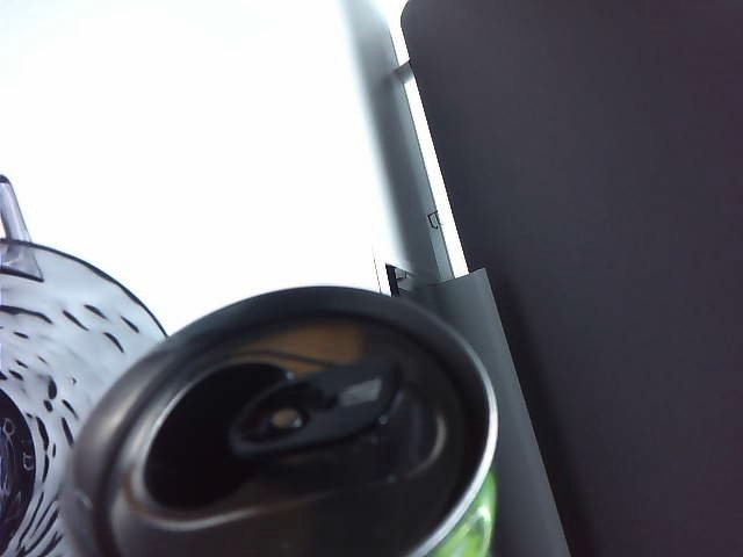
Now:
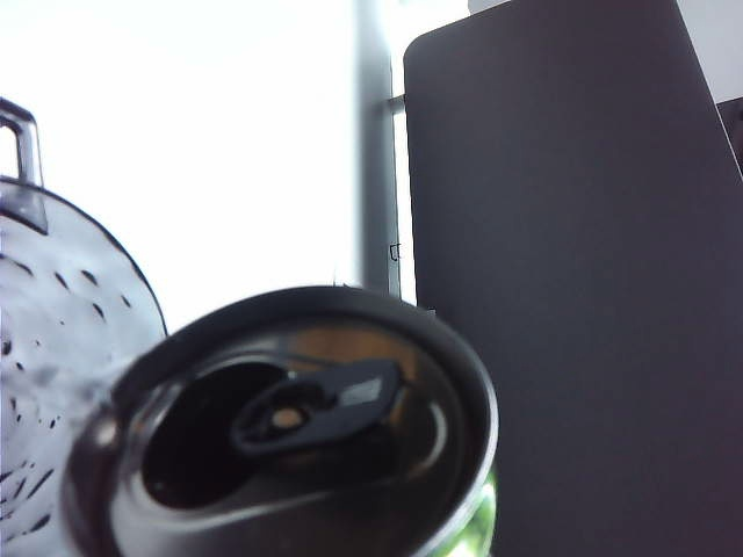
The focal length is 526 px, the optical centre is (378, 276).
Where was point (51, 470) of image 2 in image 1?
hidden
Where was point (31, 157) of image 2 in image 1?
[12, 214]
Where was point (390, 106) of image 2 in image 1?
[398, 75]
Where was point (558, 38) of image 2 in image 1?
out of view
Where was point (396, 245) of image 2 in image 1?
[434, 213]
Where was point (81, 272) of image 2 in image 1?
[85, 306]
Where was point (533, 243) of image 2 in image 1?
[571, 174]
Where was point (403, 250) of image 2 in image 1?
[443, 216]
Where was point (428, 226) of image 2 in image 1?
[461, 185]
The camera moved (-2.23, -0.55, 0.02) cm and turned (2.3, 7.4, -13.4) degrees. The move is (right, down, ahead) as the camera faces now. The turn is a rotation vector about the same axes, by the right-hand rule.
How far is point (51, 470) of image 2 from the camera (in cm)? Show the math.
In image 1: hidden, so can't triangulate
Depth ≈ 12.8 cm
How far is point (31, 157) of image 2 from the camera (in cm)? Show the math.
In image 1: (12, 214)
Lens distortion: small
Corrected for the turn = (12, 214) rotated by (-2.3, -7.4, 13.4) degrees = (-70, 130)
Disparity in x = -70 − 31 = -101 px
Pixels from centre = -70 − 378 = -448 px
Depth = (focal length × move right − pixels from centre × move ahead) / disparity = (526 × (-2.23) − (-448) × 0.02) / (-101) = (-1172.98 − (-8.96)) / (-101) = -1164.02 / (-101) = 11.5 cm
